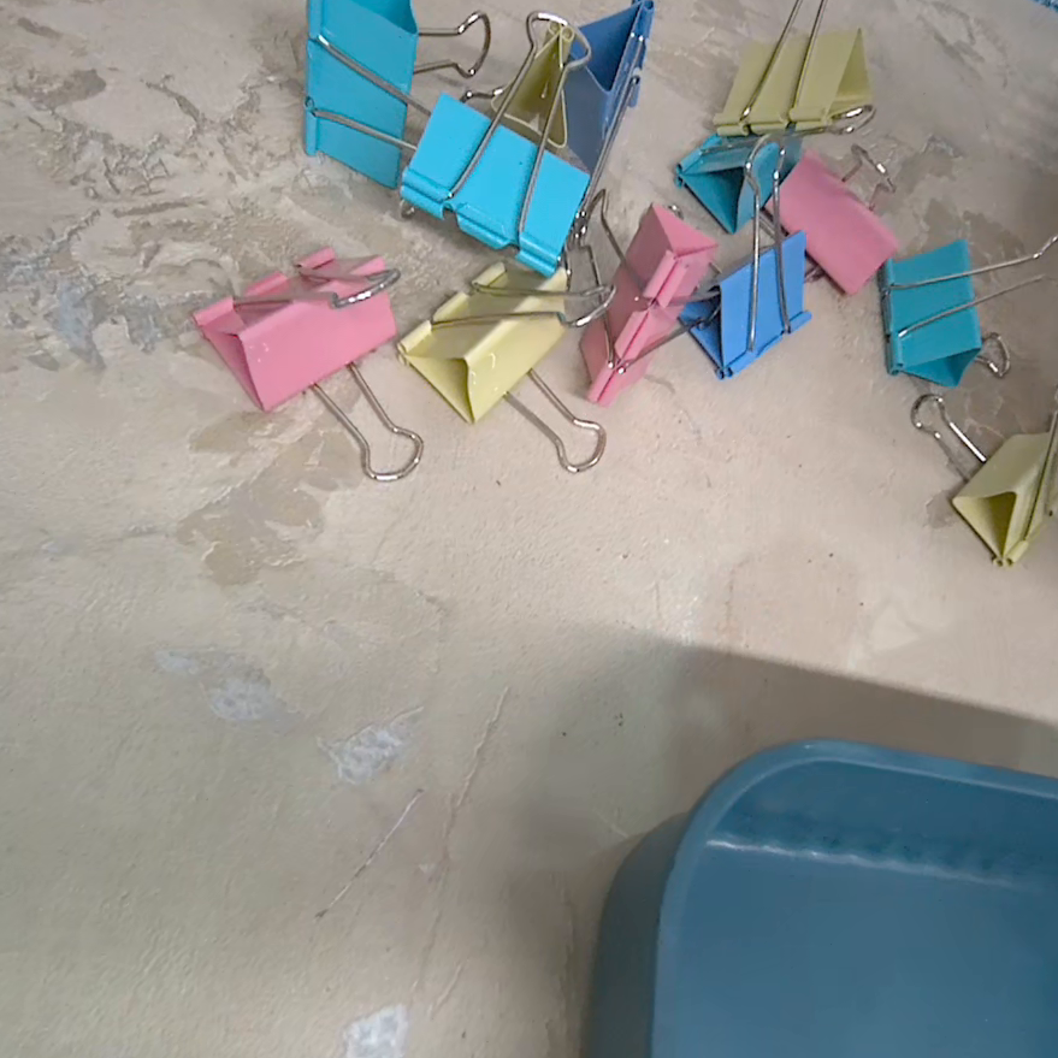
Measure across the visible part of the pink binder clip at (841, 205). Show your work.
True size: about 4.9 cm
Endpoints: (800, 162), (890, 258)
Size in the image = sqrt((890 - 800)^2 + (258 - 162)^2) = 132 px
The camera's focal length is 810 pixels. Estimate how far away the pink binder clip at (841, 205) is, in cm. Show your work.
Depth = focal length * true size / size in the image = 810 * 4.9 / 132 = 30.1 cm
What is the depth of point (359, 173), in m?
0.272
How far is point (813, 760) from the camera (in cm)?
18.5
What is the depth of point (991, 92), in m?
0.413
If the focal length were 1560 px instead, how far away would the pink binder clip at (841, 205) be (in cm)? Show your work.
Depth = focal length * true size / size in the image = 1560 * 4.9 / 132 = 57.9 cm
